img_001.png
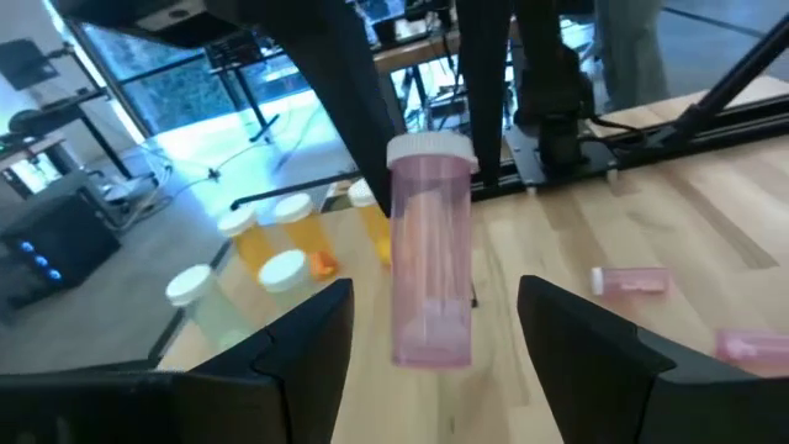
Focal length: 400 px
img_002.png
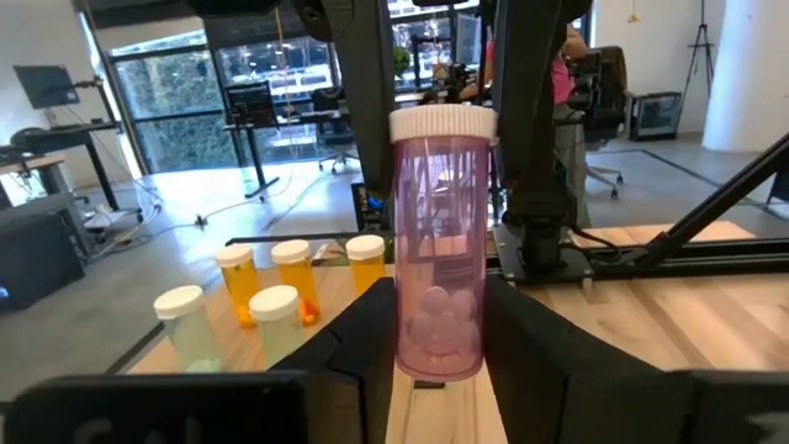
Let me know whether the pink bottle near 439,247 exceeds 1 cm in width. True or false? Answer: true
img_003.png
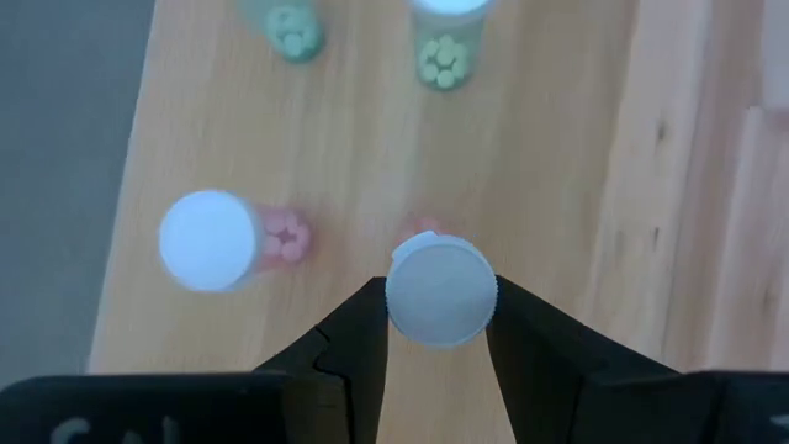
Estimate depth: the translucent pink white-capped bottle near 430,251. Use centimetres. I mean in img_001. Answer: 10.1 cm
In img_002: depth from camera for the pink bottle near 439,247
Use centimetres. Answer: 8.8 cm
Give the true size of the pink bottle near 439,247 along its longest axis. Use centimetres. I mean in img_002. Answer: 6.2 cm
